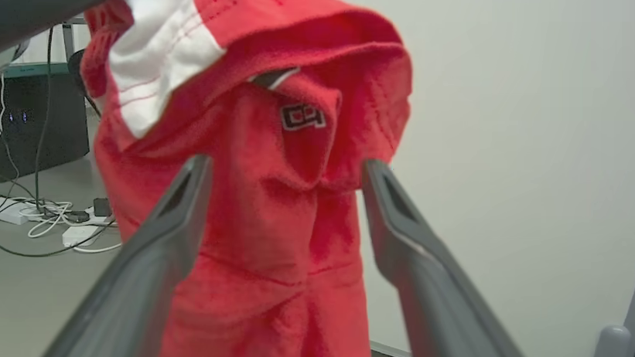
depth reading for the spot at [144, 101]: 0.103 meters.
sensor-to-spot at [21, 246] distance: 1.121 meters.
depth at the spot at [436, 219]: 0.665 meters.
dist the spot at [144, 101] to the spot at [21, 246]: 1.364 meters.
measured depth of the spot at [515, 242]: 0.634 meters.
